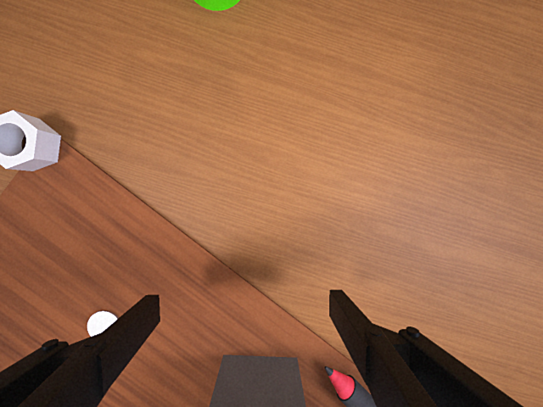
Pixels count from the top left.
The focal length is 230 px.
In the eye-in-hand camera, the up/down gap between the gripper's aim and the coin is three centimetres down.
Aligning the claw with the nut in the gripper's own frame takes thirteen centimetres to the left and nine centimetres up.
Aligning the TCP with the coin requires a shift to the left.
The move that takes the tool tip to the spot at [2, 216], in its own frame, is seventeen centimetres to the left, five centimetres up and four centimetres forward.
